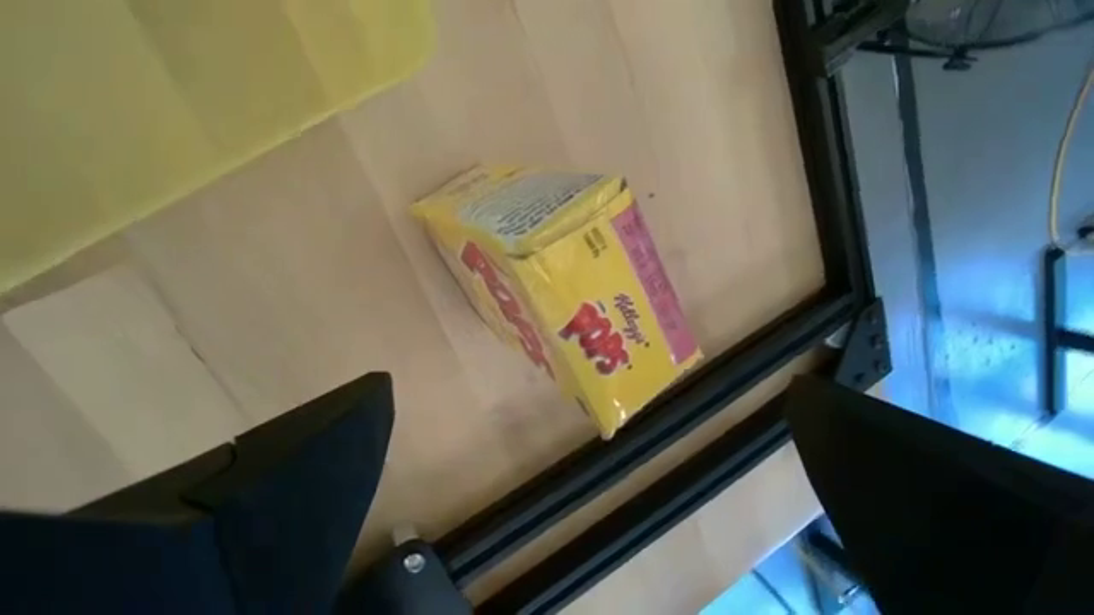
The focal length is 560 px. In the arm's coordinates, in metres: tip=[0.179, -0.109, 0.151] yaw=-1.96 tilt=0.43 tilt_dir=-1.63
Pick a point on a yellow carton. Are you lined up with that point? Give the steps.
Yellow carton: at (564, 292)
Going straight down, the gripper lands at: (422, 271)
Gap right in the picture ≈ 0.015 m
Gap up in the picture ≈ 0.011 m (measured in the arm's xy plane; from this camera angle, the point appears below the landing spot)
Picture right, in the arm's axes = (cos(yaw), sin(yaw)) = (cos(-1.96), sin(-1.96)) = (-0.379, -0.925)
Picture up, in the arm's axes = (-sin(yaw), cos(yaw)) = (0.925, -0.379)
Move = gap right × picture right + gap up × picture up = 0.015 × (-0.379, -0.925) + 0.011 × (0.925, -0.379) = (0.004, -0.018) m
Goal = tip + move = (0.179, -0.109) + (0.004, -0.018) = (0.183, -0.127) m
Distance to move = √(0.004² + (-0.018)²) = 0.018 m
Lined up (within 0.02 m)? 0.018 < 0.02, so yes
